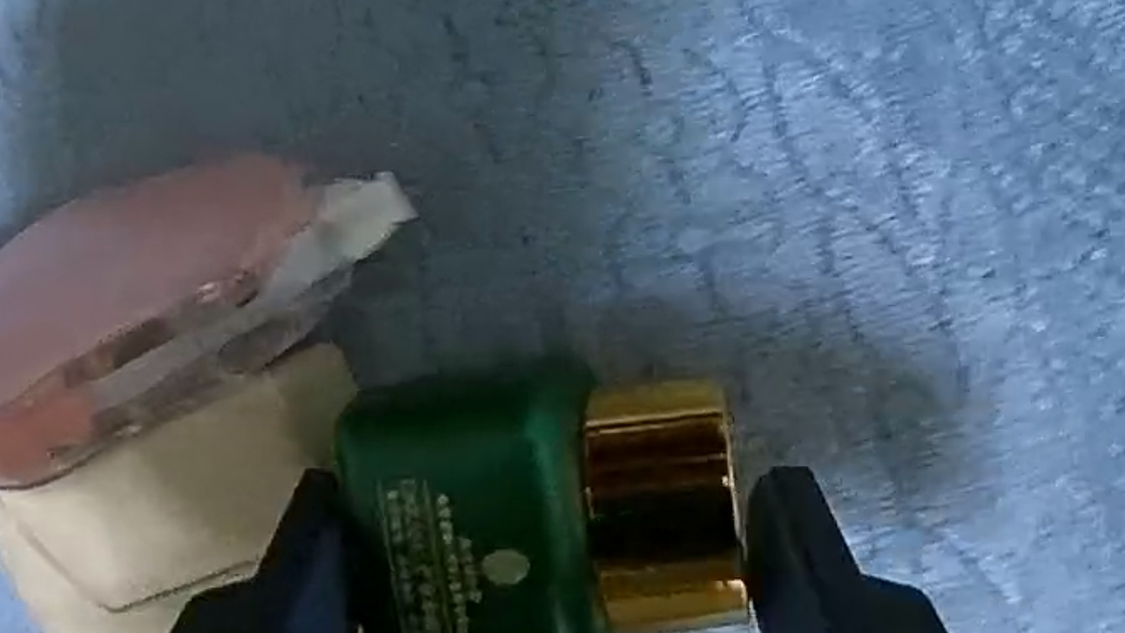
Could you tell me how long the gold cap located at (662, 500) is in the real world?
3 cm

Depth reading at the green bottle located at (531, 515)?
10 cm

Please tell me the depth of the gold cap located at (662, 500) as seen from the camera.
10 cm

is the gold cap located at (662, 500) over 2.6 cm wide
no

